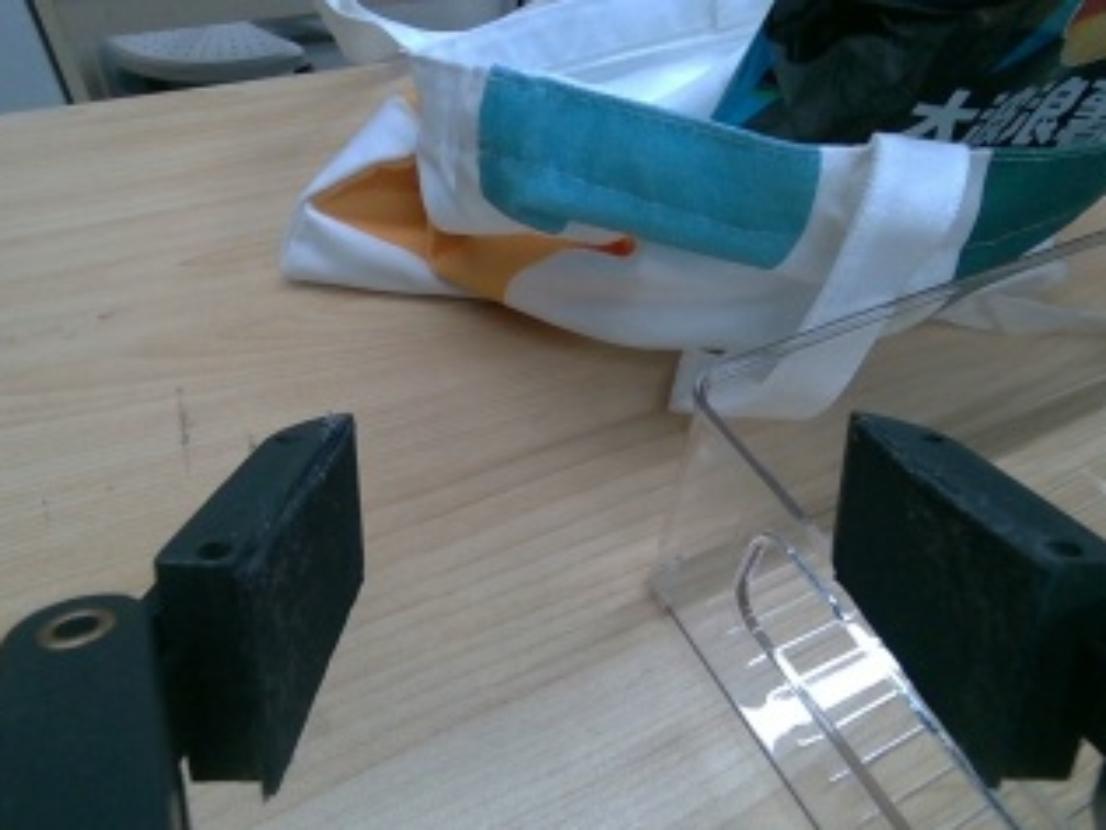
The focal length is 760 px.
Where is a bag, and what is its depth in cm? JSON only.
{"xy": [551, 190], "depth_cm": 20.6}
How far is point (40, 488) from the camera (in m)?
0.240
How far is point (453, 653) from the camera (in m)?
0.209
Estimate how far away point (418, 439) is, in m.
0.261
